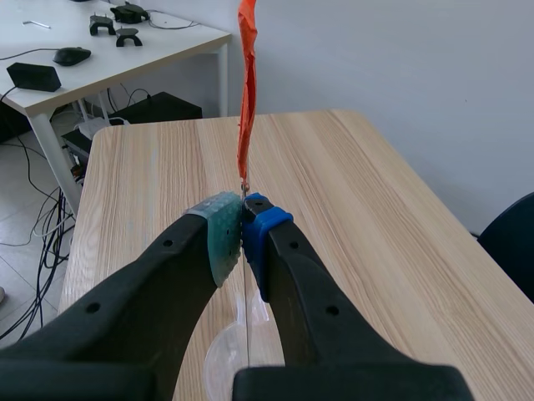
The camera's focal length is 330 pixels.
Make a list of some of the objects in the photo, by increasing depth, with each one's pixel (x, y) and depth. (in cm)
black chair: [509, 240], 57.7 cm
black box: [28, 76], 75.1 cm
black computer mouse: [63, 56], 86.7 cm
black plastic bracket: [123, 34], 100.8 cm
black plastic bracket: [97, 22], 105.5 cm
white desk: [25, 25], 109.4 cm

